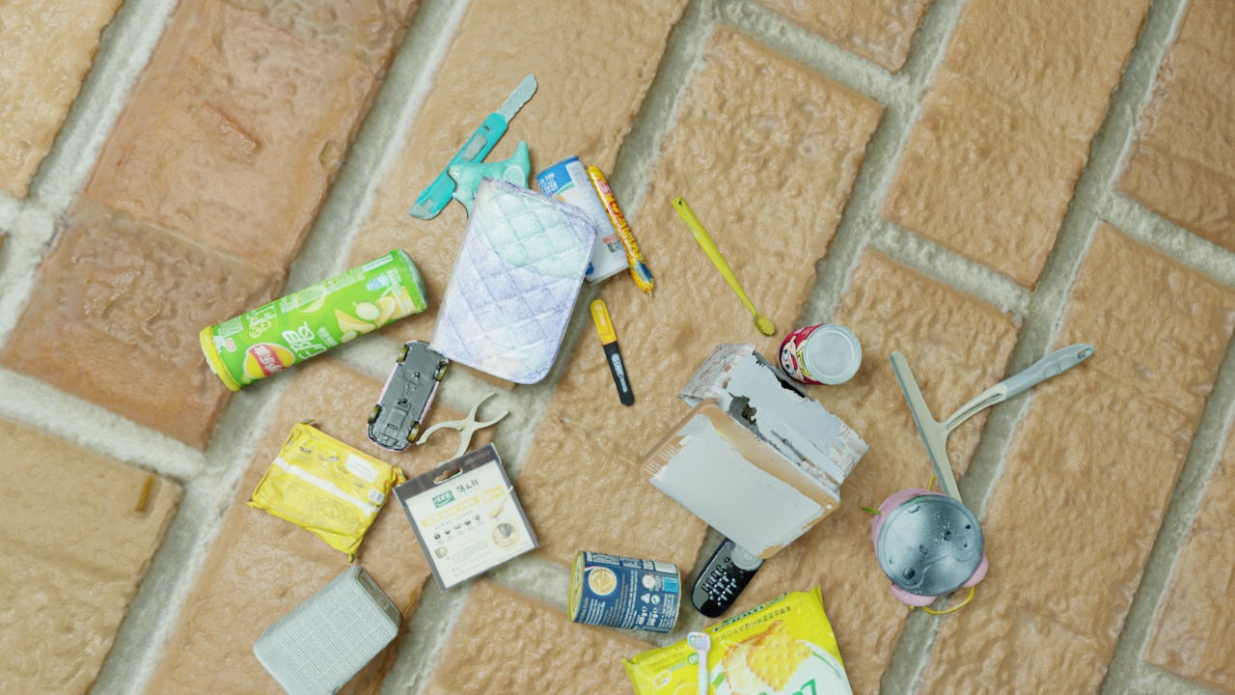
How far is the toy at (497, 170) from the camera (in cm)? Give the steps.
Edges: (452, 194), (531, 167)
Real size parallel to the image plane: about 9.0 cm
Size in the image = sqrt((531 - 452)^2 + (194 - 167)^2) = 83 px
Focal length: about 890 px
Distance from the camera = focal length * real size / size in the image = 890 * 9.0 / 83 = 96.5 cm
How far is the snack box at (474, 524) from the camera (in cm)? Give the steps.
Edges: (440, 464), (489, 569)
Real size parallel to the image plane: about 12.3 cm
Size in the image = sqrt((489 - 440)^2 + (569 - 464)^2) = 116 px
Distance from the camera = focal length * real size / size in the image = 890 * 12.3 / 116 = 94.4 cm
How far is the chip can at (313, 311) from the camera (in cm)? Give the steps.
Edges: (208, 365), (420, 274)
Real size parallel to the image plane: about 23.7 cm
Size in the image = sqrt((420 - 208)^2 + (365 - 274)^2) = 231 px
Distance from the camera = focal length * real size / size in the image = 890 * 23.7 / 231 = 91.3 cm
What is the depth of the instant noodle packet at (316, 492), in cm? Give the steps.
Edges: (272, 460), (376, 517)
Real size parallel to the image plane: about 12.4 cm
Size in the image = sqrt((376 - 272)^2 + (517 - 460)^2) = 119 px
Distance from the camera = focal length * real size / size in the image = 890 * 12.4 / 119 = 92.7 cm
